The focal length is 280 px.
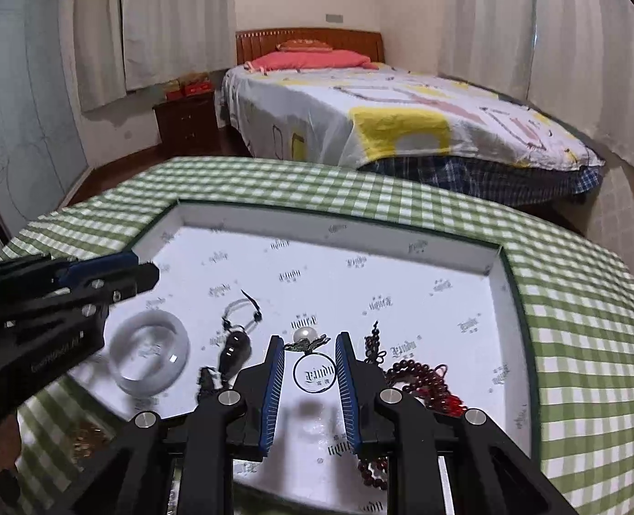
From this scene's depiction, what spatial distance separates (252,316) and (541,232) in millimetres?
407

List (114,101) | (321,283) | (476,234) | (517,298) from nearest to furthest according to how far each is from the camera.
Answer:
(517,298) < (321,283) < (476,234) < (114,101)

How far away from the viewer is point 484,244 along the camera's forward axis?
212 millimetres

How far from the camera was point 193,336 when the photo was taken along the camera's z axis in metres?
0.183

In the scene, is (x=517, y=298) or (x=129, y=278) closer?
(x=129, y=278)

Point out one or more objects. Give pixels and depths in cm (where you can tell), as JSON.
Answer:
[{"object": "pearl ring", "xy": [314, 371]}, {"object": "dark red bead bracelet", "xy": [421, 380]}, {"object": "clear bangle", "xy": [149, 353]}, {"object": "black corded pendant", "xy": [236, 346], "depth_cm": 16.5}, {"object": "tray", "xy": [508, 316], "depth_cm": 17.1}]

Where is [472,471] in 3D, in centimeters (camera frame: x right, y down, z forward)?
(3.8, 5.0, 4.4)

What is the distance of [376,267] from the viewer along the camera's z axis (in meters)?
0.236

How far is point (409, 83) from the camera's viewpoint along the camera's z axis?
93.9 cm

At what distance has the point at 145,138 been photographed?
193.2cm

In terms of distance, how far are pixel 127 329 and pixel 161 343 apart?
0.113 ft

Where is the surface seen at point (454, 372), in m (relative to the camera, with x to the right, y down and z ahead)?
(0.092, 0.075, 0.159)

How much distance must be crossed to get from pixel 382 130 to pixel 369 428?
463mm

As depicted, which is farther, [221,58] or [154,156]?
[154,156]

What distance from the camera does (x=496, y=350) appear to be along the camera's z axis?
6.59 inches

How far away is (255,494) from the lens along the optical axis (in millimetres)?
106

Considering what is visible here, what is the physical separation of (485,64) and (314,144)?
1567mm

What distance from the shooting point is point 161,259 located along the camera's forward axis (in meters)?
0.248
